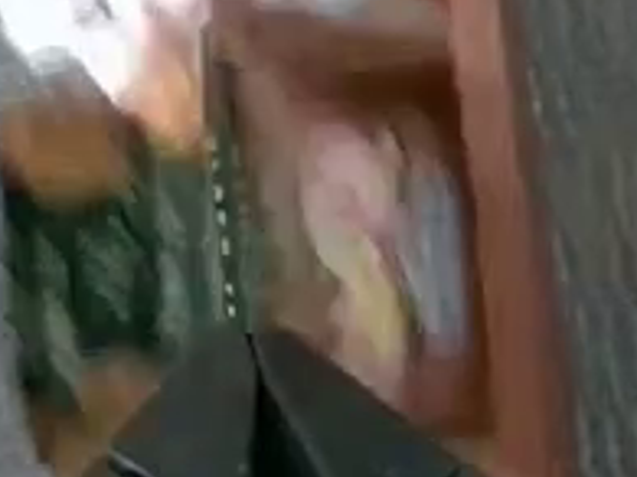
Question: What's the camera's distance to the spot at pixel (187,289)? A rough figure will do.
Answer: Somewhere near 18 cm.

Question: The spot at pixel (468,83) or the spot at pixel (390,455): which one is farther away from the camera?
Answer: The spot at pixel (468,83).

Question: Work out how far the dark green tea packet near (96,272) is from the camera's viewpoint. A rough figure will do.
Answer: The depth is 18 cm.

Question: quick q: the spot at pixel (158,53) farther from cam than the spot at pixel (576,1)? Return a boolean.
Answer: false

Question: Based on this photo, what's the distance between the spot at pixel (178,99) and the dark green tea packet near (96,272)? A rough figure will do.
Answer: 3 cm or so.

Question: Based on this photo, what's the distance between the spot at pixel (158,53) and the spot at pixel (187,289)? A rough figure will do.
Answer: Best guess: 4 cm.

Question: Is the spot at pixel (178,99) in excess of 40 cm from the lens? Return a boolean.
Answer: false

